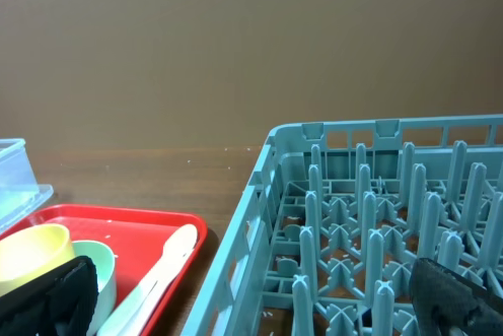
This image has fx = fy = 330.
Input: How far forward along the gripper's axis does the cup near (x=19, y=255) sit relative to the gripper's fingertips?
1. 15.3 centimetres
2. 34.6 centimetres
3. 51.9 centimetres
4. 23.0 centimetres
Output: 1
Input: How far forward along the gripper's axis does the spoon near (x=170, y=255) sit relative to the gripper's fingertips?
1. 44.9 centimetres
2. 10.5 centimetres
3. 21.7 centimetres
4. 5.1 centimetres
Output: 3
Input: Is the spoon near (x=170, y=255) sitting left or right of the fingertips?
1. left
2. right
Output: 1
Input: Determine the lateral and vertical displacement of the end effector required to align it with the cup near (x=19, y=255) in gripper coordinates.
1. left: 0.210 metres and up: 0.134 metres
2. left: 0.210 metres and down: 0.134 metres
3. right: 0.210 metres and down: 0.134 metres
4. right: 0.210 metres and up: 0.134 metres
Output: 2
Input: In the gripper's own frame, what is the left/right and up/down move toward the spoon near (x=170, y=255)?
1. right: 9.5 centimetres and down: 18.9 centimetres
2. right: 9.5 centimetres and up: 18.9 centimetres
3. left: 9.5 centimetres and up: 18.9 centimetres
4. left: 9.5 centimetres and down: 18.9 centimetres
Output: 4
